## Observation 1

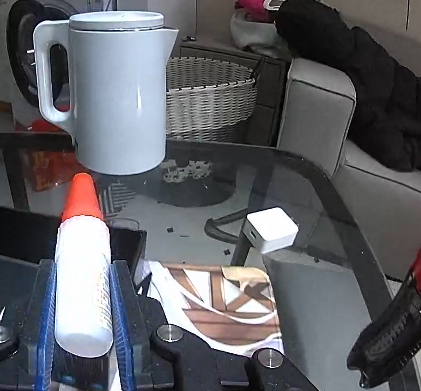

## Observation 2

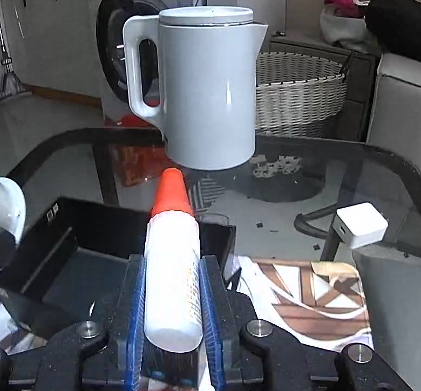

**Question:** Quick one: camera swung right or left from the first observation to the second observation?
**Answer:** Left

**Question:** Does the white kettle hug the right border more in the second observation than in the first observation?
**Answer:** Yes

